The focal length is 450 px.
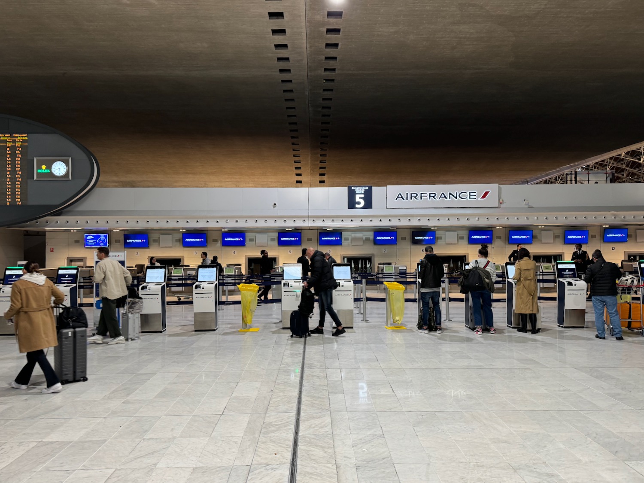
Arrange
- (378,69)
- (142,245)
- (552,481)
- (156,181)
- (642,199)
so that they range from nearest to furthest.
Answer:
1. (552,481)
2. (378,69)
3. (642,199)
4. (142,245)
5. (156,181)

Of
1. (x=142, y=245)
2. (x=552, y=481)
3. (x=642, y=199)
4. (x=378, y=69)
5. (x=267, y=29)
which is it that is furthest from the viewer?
(x=142, y=245)

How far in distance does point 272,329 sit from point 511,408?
585 centimetres

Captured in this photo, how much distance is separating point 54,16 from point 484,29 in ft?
26.5

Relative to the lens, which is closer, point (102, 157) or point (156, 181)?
point (102, 157)

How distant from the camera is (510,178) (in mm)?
25016

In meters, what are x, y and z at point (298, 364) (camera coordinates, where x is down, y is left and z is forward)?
(1.70, 0.32, 6.18)

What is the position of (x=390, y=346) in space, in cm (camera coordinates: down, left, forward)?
(174, -113, 742)

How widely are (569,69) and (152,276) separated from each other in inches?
420

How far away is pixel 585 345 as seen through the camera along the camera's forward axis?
7.32m

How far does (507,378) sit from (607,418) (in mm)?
1382

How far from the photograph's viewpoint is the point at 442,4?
7.84 metres

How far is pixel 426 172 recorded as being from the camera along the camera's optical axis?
21.8m

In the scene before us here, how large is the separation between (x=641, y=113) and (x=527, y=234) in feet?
17.1

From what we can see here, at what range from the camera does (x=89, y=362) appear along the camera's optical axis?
21.3 feet

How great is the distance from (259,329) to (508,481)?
697 cm

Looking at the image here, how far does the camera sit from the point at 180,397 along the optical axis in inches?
188

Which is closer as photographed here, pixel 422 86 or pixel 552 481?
pixel 552 481

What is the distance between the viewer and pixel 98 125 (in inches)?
591

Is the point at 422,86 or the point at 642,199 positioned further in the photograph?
the point at 642,199

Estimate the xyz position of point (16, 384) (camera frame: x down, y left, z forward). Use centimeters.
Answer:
(166, 354, 520)

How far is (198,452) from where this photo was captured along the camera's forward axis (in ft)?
11.1

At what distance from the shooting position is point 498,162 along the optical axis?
20.5 metres
